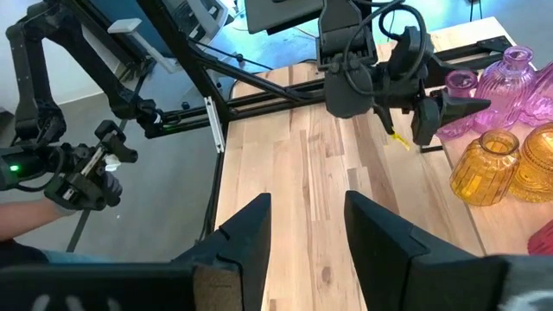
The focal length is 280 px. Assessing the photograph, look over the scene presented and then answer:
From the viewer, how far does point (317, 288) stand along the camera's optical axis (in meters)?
0.52

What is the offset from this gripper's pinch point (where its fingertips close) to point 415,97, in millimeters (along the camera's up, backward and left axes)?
(102, -283, -176)

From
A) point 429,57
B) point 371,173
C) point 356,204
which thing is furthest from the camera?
point 371,173

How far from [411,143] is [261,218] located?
0.62m

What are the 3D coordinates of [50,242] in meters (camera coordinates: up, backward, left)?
(-0.600, -1.942, 1.617)

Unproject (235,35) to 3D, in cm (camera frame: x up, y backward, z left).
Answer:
(91.6, -212.8, 35.3)

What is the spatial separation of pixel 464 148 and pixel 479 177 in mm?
113

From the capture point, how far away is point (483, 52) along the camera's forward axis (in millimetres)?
697

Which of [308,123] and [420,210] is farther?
[308,123]

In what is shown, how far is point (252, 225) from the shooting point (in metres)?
0.08

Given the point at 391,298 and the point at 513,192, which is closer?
the point at 391,298

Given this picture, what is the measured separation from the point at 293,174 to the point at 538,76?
1.502 feet

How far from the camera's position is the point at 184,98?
2421 mm

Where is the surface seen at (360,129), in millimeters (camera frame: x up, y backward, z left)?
(66, -685, -191)

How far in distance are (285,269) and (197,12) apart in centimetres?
170.2

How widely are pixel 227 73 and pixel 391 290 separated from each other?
0.68 m

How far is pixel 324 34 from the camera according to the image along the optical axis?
40.0cm

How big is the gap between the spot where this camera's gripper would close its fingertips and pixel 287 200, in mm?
532

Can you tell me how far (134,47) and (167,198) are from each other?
2.10 meters

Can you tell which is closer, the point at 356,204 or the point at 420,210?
the point at 356,204

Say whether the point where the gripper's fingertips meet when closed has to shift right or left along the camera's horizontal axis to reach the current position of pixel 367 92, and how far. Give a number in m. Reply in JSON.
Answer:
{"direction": "right", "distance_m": 0.091}

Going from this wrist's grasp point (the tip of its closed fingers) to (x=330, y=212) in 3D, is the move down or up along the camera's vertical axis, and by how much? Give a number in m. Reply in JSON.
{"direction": "down", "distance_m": 0.098}

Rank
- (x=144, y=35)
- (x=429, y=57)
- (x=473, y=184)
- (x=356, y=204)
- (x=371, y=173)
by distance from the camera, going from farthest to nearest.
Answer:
(x=144, y=35) → (x=371, y=173) → (x=429, y=57) → (x=473, y=184) → (x=356, y=204)

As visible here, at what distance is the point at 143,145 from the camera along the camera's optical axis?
88.48 inches

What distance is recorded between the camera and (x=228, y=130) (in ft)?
2.68

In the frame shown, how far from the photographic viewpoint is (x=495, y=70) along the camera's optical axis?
371mm

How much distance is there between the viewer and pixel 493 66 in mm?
377
